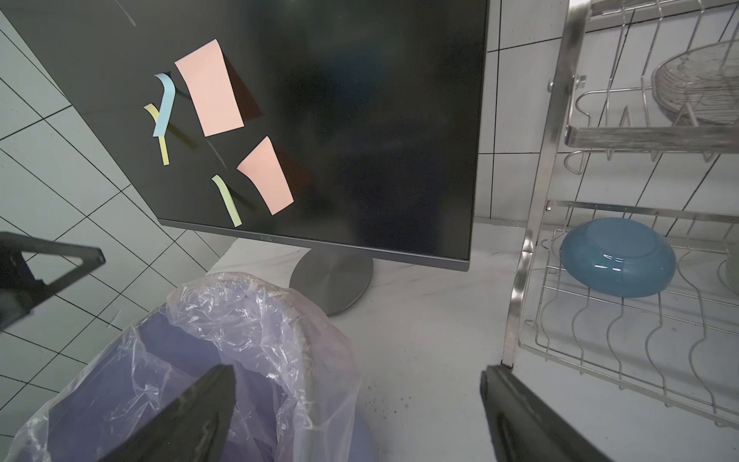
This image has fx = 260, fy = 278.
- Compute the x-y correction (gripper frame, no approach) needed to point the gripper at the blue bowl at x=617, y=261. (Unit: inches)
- The gripper should go 12.9 inches right and 3.6 inches down.
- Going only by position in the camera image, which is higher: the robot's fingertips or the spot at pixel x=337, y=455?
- The robot's fingertips are higher in the camera image.
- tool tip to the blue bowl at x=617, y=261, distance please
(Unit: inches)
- 16.0 inches, roughly.
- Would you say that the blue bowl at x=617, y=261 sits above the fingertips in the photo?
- Yes.
